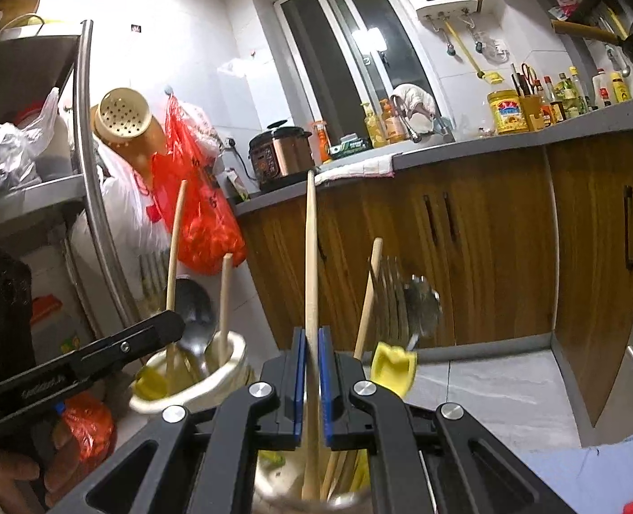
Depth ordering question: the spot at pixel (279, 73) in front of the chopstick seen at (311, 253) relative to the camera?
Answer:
No
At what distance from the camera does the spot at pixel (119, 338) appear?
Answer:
Approximately 11.8 centimetres
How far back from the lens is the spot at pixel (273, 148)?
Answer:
Approximately 106.1 centimetres
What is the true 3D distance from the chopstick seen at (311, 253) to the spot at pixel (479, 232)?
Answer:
Approximately 79.3 centimetres
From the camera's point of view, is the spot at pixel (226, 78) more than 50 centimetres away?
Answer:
Yes
